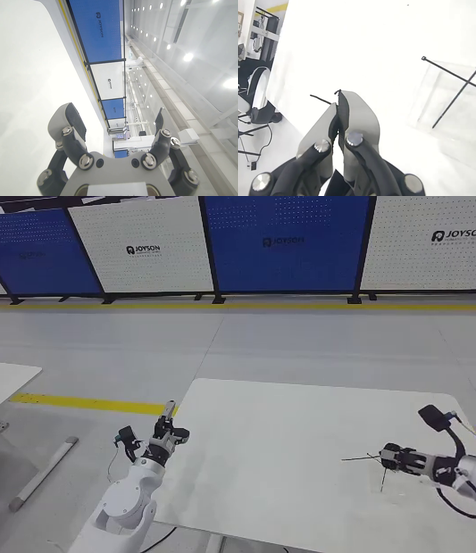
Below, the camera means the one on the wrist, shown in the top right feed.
[request] Which is nearer to the camera, would you say: point (277, 4) or point (347, 24)?
[reply] point (347, 24)
[request] Estimate the distance from the camera to point (375, 45). Report lengths in metres.
[reply] about 0.33 metres
[request] in the picture how much farther away point (242, 127) is than point (275, 139)
Report lengths in metres.
[reply] about 0.63 metres
[request] how much deeper in the frame is point (258, 133) than point (392, 46)
Report lengths in metres.
[reply] about 2.21 metres
[request] Point (375, 45) is how far from point (347, 24), in metres?
[reply] about 0.11 metres
[request] how far between point (242, 127) and point (275, 139)
Report lengths in metres.
[reply] about 1.22 metres
[request] how far away is point (258, 133) from point (277, 4)
Report lengths in metres.
[reply] about 2.13 metres
